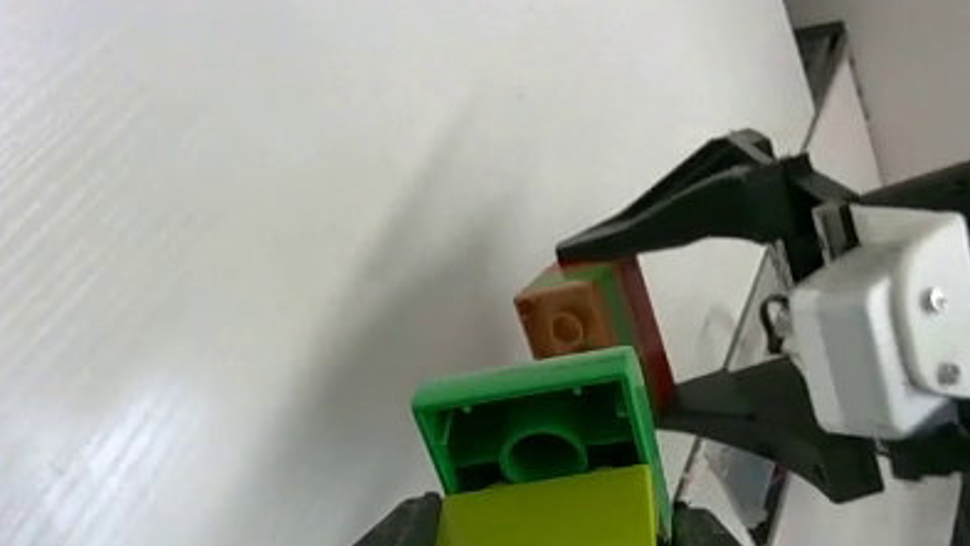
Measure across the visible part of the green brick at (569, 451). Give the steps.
True span ≈ 3.3 cm
Edge pixels: (440, 475), (656, 435)
Span in the image = √((656 - 440)² + (475 - 435)²) = 220 px
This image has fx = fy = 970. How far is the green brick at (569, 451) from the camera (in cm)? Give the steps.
Distance = focal length · true span / span in the image = 970 · 3.3 / 220 = 14.6 cm
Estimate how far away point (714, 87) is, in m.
0.594
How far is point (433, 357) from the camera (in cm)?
37.8
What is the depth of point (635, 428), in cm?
14.2
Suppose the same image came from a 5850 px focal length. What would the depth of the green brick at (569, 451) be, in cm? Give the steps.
Distance = focal length · true span / span in the image = 5850 · 3.3 / 220 = 87.8 cm
